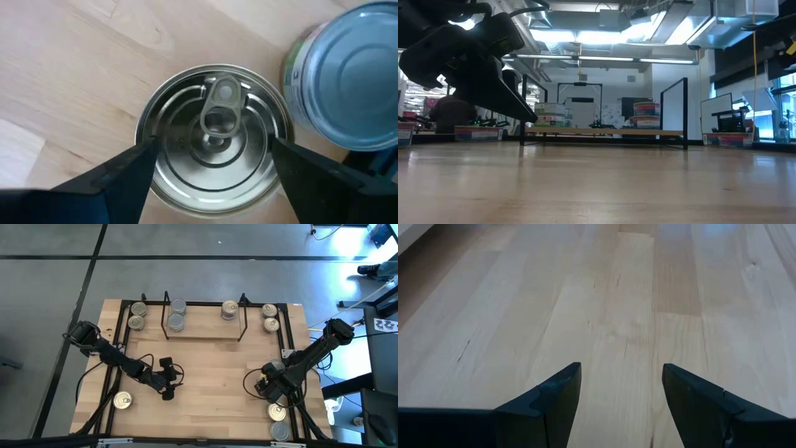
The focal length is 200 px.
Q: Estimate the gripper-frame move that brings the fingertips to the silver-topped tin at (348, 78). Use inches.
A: 3.2 inches right, then 1.2 inches up, then 1.1 inches forward
